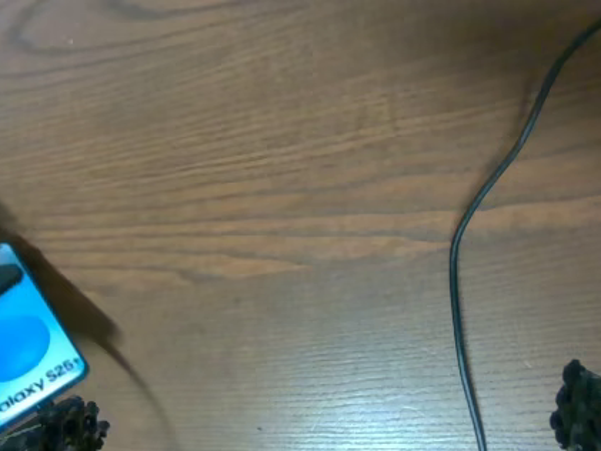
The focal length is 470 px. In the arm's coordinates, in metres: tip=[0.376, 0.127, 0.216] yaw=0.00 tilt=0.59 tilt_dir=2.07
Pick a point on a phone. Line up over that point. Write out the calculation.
Phone: at (16, 356)
Spot straight below the gripper: (411, 335)
Gap right in the picture ≈ -0.282 m
Gap up in the picture ≈ -0.022 m
Picture right, in the arm's axes = (cos(yaw), sin(yaw)) = (cos(0.00), sin(0.00)) = (1.000, 0.000)
Picture up, in the arm's axes = (-sin(yaw), cos(yaw)) = (0.000, 1.000)
Move = gap right · picture right + gap up · picture up = -0.282 · (1.000, 0.000) + (-0.022) · (0.000, 1.000) = (-0.282, -0.022) m
New position = tip + move = (0.376, 0.127) + (-0.282, -0.022) = (0.094, 0.105) m
Length of the move = √((-0.282)² + (-0.022)²) = 0.283 m
Lined up before moving (within 0.02 m)? 0.283 ≥ 0.02, so no
